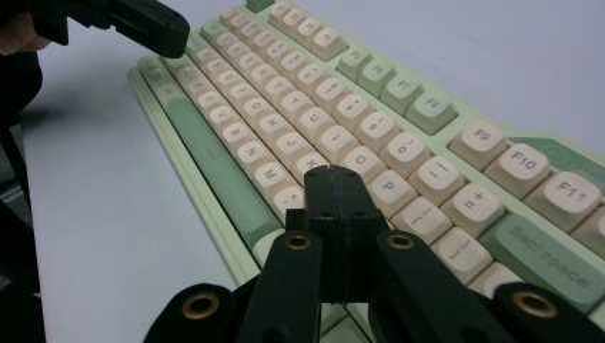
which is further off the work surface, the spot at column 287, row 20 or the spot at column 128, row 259 spot at column 287, row 20
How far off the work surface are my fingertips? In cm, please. 5.5
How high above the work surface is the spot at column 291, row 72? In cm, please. 3.2
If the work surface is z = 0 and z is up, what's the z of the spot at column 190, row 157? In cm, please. 2.3
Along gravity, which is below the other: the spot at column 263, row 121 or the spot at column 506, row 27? spot at column 506, row 27
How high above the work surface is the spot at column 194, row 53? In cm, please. 2.9
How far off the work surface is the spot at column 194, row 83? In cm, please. 3.0
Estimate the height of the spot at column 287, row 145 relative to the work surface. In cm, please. 3.0
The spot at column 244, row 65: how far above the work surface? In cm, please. 3.1
